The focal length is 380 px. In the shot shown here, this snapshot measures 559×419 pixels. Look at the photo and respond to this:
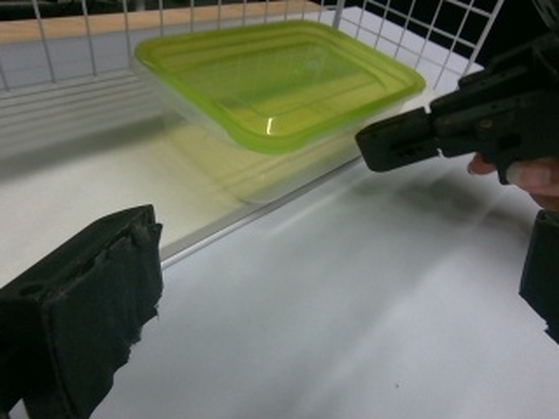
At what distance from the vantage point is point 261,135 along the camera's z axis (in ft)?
0.529

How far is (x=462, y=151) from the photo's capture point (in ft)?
0.599

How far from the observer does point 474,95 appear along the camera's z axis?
19.1cm

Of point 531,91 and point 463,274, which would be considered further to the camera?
point 463,274

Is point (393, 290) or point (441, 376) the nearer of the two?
point (441, 376)

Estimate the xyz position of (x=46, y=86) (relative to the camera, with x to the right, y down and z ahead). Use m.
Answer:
(-0.146, -0.077, 0.247)

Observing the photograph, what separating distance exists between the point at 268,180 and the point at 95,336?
14.5 centimetres

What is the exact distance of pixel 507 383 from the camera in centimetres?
16.5

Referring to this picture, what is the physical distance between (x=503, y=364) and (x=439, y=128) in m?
0.118

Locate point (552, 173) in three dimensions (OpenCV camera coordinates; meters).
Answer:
(0.130, -0.017, 0.171)

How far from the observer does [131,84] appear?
266 millimetres

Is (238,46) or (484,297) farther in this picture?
(238,46)

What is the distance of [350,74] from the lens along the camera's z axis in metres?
0.240

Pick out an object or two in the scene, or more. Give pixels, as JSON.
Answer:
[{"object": "lime-green lid", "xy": [276, 79]}]

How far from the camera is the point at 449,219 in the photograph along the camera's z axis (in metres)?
0.242

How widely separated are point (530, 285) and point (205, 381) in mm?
120

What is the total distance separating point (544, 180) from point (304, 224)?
0.123 m

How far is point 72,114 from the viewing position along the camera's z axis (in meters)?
0.232
